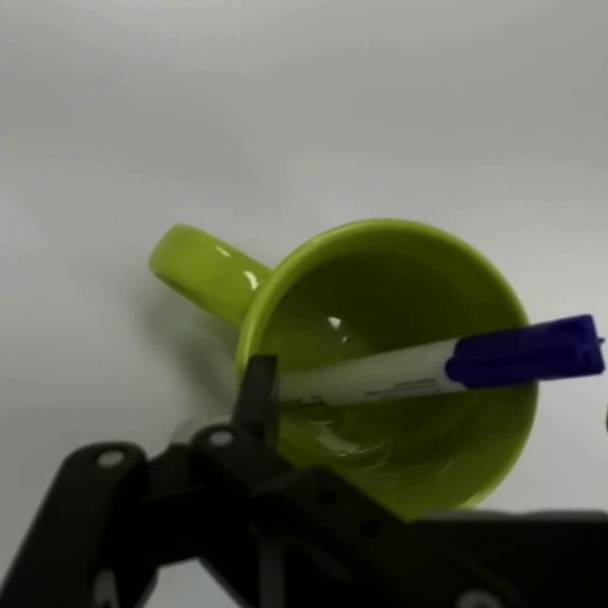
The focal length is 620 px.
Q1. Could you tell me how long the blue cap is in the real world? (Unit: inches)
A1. 1.6 in or so.

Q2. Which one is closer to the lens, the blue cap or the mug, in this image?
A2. The closer one is the blue cap.

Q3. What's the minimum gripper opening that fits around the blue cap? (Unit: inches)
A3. Something like 0.5 in.

